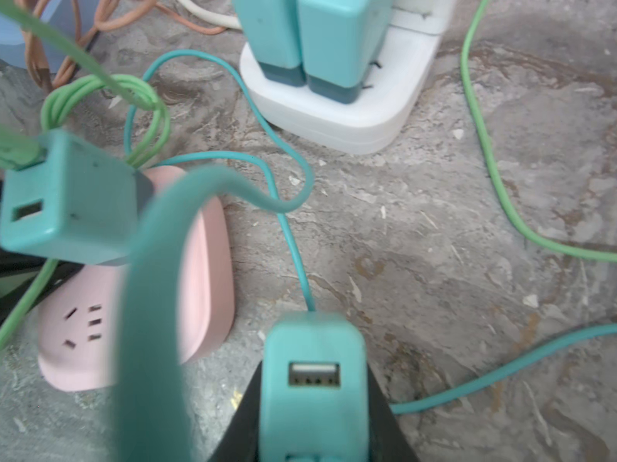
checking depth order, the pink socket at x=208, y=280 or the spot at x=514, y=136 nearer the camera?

Of the pink socket at x=208, y=280 and the spot at x=514, y=136, the camera is closer to the pink socket at x=208, y=280.

